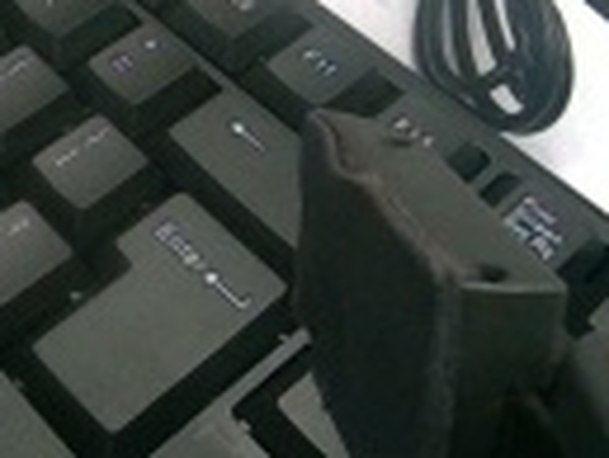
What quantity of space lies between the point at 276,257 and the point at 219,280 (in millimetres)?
10

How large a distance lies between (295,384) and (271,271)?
18 millimetres

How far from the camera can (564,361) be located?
0.255 ft

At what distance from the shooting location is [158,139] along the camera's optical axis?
0.16 m

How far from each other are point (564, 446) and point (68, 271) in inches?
3.31

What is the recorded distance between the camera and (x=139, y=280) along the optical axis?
0.469 ft

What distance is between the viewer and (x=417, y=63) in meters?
0.21

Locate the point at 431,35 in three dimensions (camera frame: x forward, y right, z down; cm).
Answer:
(20.7, 2.4, -3.8)

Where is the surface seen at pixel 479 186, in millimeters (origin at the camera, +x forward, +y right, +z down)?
(166, 25, -7)

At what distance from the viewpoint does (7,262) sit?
5.54 inches

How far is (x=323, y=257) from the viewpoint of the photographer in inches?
3.91

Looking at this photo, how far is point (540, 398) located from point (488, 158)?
92 millimetres

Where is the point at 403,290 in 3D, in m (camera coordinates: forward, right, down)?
(0.083, 0.007, 0.005)

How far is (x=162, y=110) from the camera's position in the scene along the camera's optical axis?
0.530 feet

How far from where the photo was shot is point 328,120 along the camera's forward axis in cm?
10.4

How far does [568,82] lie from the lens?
7.26 inches

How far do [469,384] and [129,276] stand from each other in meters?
0.07

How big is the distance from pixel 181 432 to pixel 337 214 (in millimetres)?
54
